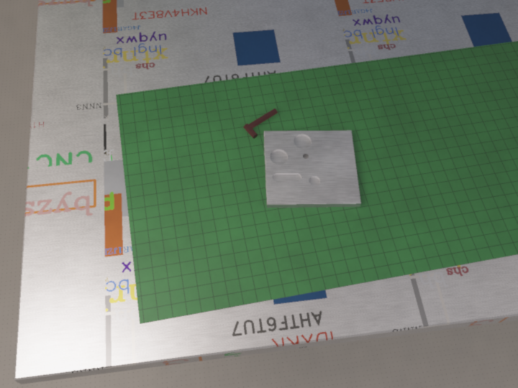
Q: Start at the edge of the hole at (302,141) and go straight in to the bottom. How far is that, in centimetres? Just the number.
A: 0.5
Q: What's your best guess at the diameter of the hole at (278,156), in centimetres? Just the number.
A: 2.4
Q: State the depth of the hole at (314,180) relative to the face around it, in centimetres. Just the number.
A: 0.4
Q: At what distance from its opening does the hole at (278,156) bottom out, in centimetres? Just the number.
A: 0.5
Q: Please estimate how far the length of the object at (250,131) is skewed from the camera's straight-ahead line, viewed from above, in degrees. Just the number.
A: 49
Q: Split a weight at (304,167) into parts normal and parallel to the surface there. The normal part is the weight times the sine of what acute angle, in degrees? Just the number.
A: 90
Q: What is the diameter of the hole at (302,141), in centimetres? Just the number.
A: 2.4
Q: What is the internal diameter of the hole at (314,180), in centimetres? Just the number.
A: 1.5
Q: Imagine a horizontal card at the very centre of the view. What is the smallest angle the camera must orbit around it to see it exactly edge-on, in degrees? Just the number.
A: 62
